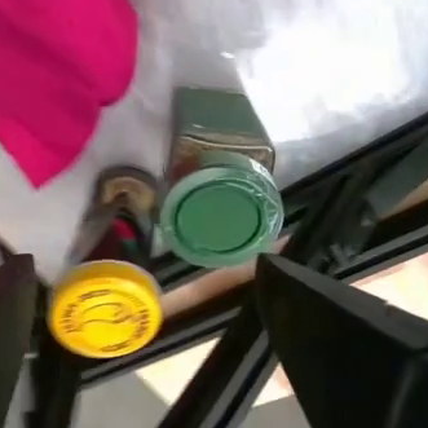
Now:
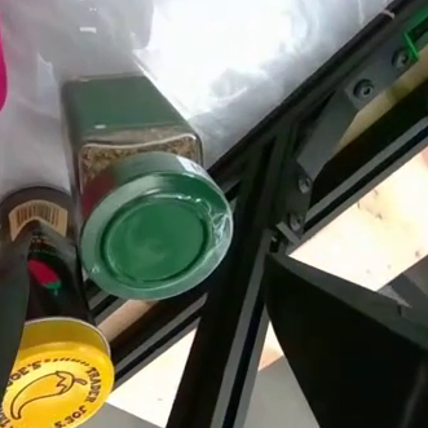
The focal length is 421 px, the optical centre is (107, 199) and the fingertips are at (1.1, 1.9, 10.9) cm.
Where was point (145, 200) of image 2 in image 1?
[217, 184]
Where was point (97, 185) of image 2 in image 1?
[183, 167]
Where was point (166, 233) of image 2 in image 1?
[227, 214]
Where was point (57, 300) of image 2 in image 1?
[129, 252]
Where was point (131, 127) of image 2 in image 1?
[222, 131]
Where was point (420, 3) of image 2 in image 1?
out of view
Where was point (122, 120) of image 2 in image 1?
[216, 125]
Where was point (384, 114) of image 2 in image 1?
out of view
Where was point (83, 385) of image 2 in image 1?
[133, 322]
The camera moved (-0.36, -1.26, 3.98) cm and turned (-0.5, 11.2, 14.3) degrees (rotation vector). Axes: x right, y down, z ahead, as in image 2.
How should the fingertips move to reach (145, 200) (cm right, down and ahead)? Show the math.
Same point in image 1: (217, 184)
Lens distortion: small
Without the rotation = (217, 184) rotated by (0.5, -11.2, -14.3) degrees = (126, 165)
Shift in y = 165 − 200 = -35 px
Pixels from centre = 165 − 199 = -34 px
Depth = (focal length × move down − pixels from centre × move ahead) / shift = (421 × (-1.26) − (-34) × 3.98) / (-35) = (-530.46 − (-135.32)) / (-35) = -395.14 / (-35) = 11.3 cm
Right of the camera = (x − centre x) × depth / focal length = (145 − 107) × 11.3 / 421 = 1.0 cm
Down from the camera = (y − centre y) × depth / focal length = (200 − 199) × 11.3 / 421 = 0.0 cm
From the fingertips = (right, down, depth) − fingertips = (1.0, 0.0, 11.3) − (1.1, 1.9, 10.9) = (-0.1, -1.9, 0.4) cm
Between the fingers? maybe
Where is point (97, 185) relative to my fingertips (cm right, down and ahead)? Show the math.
Same point in image 1: (183, 167)
Lens distortion: small
Without the rotation = (183, 167) rotated by (0.5, -11.2, -14.3) degrees = (90, 156)
Shift in y = 156 − 185 = -29 px
Pixels from centre = 156 − 199 = -43 px
Depth = (focal length × move down − pixels from centre × move ahead) / shift = (421 × (-1.26) − (-43) × 3.98) / (-29) = (-530.46 − (-171.14)) / (-29) = -359.32 / (-29) = 12.4 cm
Right of the camera = (x − centre x) × depth / focal length = (97 − 107) × 12.4 / 421 = -0.3 cm
Down from the camera = (y − centre y) × depth / focal length = (185 − 199) × 12.4 / 421 = -0.4 cm
From the fingertips = (right, down, depth) − fingertips = (-0.3, -0.4, 12.4) − (1.1, 1.9, 10.9) = (-1.4, -2.3, 1.5) cm
Between the fingers? no
